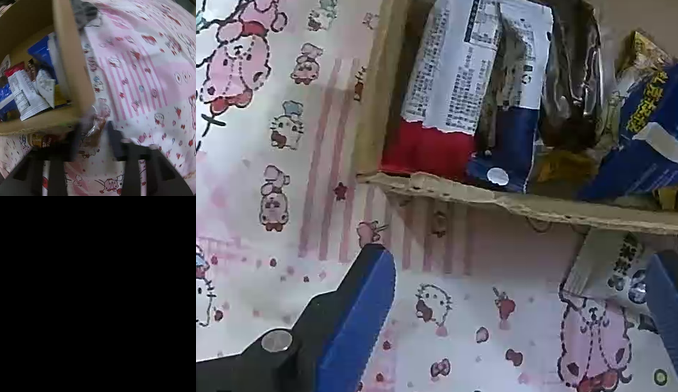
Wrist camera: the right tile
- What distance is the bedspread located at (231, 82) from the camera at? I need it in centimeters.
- 20.4 cm.
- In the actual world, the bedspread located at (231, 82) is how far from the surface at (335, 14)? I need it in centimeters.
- 6.8 cm.
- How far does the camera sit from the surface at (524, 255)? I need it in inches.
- 8.3 in.
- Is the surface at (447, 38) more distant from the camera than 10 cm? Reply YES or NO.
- YES.
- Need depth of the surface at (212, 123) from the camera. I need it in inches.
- 7.7 in.
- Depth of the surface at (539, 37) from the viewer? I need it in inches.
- 7.6 in.
